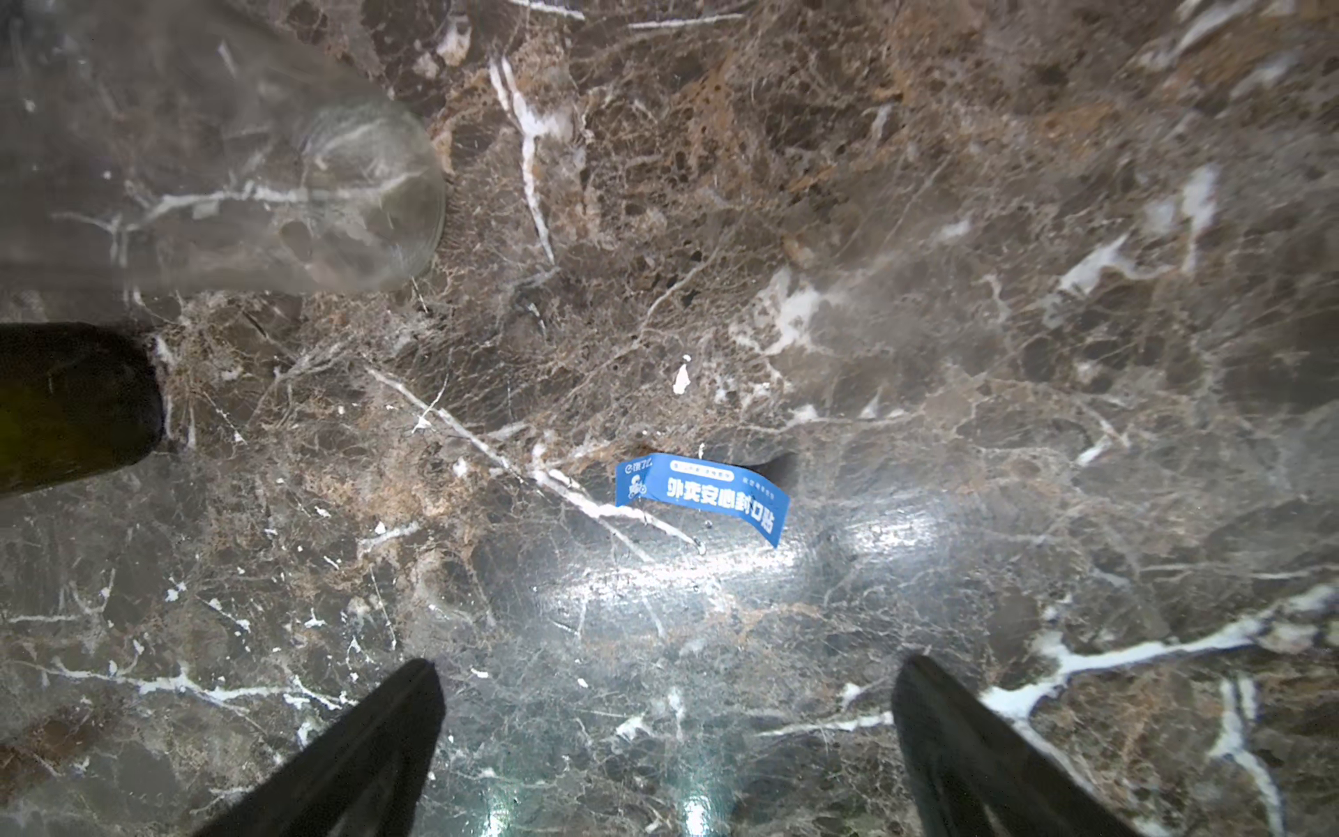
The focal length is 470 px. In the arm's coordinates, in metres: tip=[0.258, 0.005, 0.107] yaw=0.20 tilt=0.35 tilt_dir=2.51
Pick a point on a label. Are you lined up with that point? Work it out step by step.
Label: at (701, 496)
Spot straight below the gripper: (729, 499)
Error right in the picture ≈ -0.011 m
Error up in the picture ≈ 0.000 m
Picture right, in the arm's axes = (cos(yaw), sin(yaw)) = (cos(0.20), sin(0.20)) = (0.980, 0.199)
Picture up, in the arm's axes = (-sin(yaw), cos(yaw)) = (-0.199, 0.980)
Move = error right × picture right + error up × picture up = -0.011 × (0.980, 0.199) + 0.000 × (-0.199, 0.980) = (-0.011, -0.002) m
Goal = tip + move = (0.258, 0.005) + (-0.011, -0.002) = (0.247, 0.003) m
Distance to move = √((-0.011)² + (-0.002)²) = 0.011 m
Lined up (within 0.02 m)? 0.011 < 0.02, so yes
